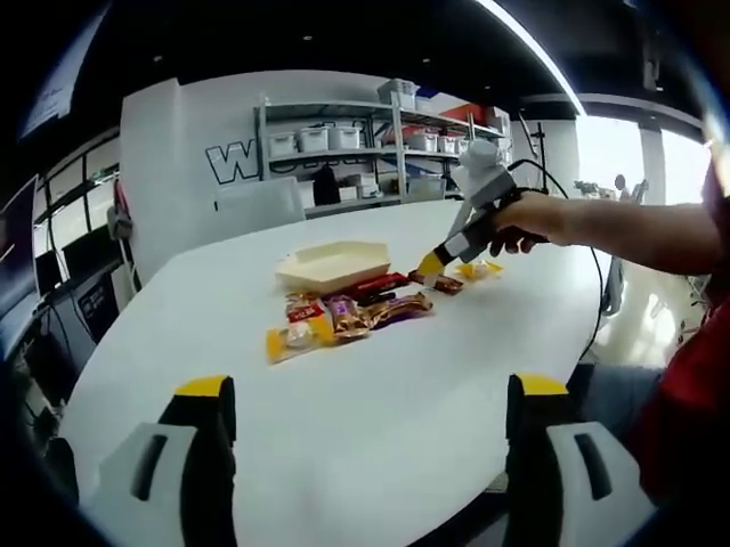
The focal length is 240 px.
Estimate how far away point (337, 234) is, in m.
0.78
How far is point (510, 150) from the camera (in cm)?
388.9
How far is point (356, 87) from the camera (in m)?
2.56
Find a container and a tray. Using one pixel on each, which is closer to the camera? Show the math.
Container: pixel (343, 137), depth ≈ 216.2 cm
Tray: pixel (325, 268), depth ≈ 46.6 cm
Comparison: 46.6 < 216.2
Closer: tray
